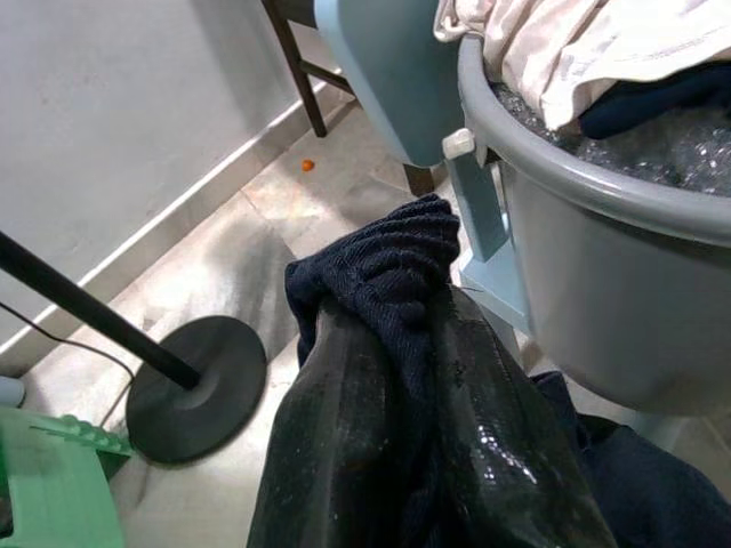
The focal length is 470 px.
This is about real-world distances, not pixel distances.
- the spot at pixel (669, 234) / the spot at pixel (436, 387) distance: 18.1cm
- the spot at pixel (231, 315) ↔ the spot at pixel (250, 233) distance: 23.7cm
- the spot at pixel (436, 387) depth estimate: 6.6cm
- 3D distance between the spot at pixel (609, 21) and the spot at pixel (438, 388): 24.4cm
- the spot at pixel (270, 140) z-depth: 126.8cm
